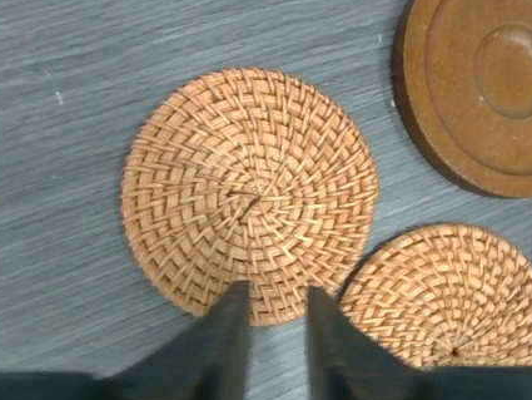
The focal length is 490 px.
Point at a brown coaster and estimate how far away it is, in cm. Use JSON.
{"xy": [510, 59], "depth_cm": 21.0}
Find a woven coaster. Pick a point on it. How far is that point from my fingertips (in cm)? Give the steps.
Where the fingertips would meet: at (275, 293), depth ≈ 14.9 cm
Woven coaster: at (250, 179), depth ≈ 18.7 cm
Forward = object depth − fingertip depth = 18.7 − 14.9 = 3.8 cm
Right of the fingertips ≈ -1.0 cm
Down from the fingertips ≈ -3.9 cm
Distance = √(forward² + right² + down²) = √(3.8² + (-1.0)² + (-3.9)²) = 5.5 cm
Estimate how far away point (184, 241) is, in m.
0.18
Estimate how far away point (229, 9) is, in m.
0.19
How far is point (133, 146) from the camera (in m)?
0.18
